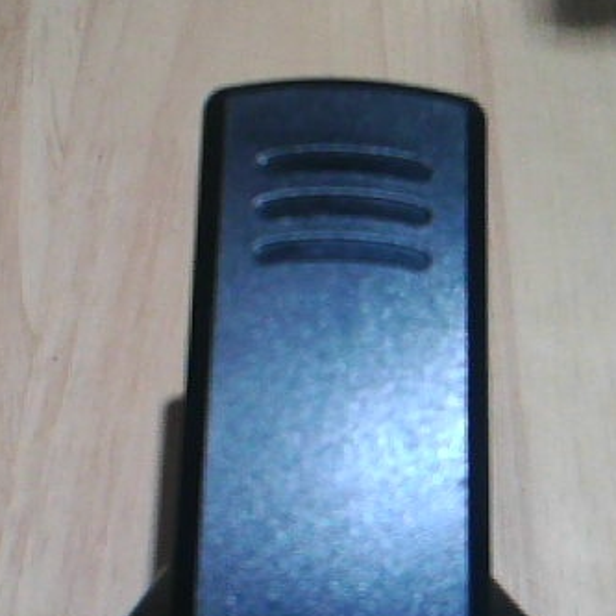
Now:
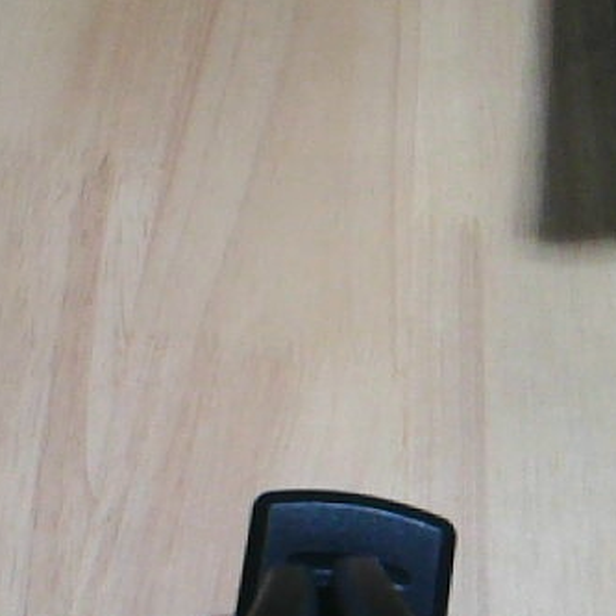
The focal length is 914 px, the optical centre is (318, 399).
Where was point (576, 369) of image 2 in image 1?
[610, 163]
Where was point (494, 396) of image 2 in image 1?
[516, 198]
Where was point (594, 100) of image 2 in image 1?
out of view
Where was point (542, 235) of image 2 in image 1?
[559, 17]
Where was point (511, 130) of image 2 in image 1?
out of view
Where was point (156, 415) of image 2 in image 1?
[106, 236]
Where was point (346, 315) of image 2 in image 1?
hidden
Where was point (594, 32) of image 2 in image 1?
out of view
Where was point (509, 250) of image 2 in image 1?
[520, 34]
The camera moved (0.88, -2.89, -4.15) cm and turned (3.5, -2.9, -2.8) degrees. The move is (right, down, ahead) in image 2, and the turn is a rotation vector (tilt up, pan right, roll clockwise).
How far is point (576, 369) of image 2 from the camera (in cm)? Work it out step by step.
Same point in image 1: (610, 163)
Lens distortion: small
Corrected for the turn = (610, 163) rotated by (-3.5, 2.9, 2.8) degrees = (668, 234)
Shift in y = 234 − 369 = -135 px
Pixels from centre = 234 − 399 = -165 px
Depth = (focal length × move down − pixels from centre × move ahead) ÷ shift = (914 × (-2.89) − (-165) × (-4.15)) ÷ (-135) = (-2641.46 − 684.75) ÷ (-135) = -3326.21 ÷ (-135) = 24.6 cm
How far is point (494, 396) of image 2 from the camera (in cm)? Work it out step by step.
Same point in image 1: (516, 198)
Lens distortion: small
Corrected for the turn = (516, 198) rotated by (-3.5, 2.9, 2.8) degrees = (571, 265)
Shift in y = 265 − 396 = -131 px
Pixels from centre = 265 − 399 = -134 px
Depth = (focal length × move down − pixels from centre × move ahead) ÷ shift = (914 × (-2.89) − (-134) × (-4.15)) ÷ (-131) = (-2641.46 − 556.1) ÷ (-131) = -3197.56 ÷ (-131) = 24.4 cm
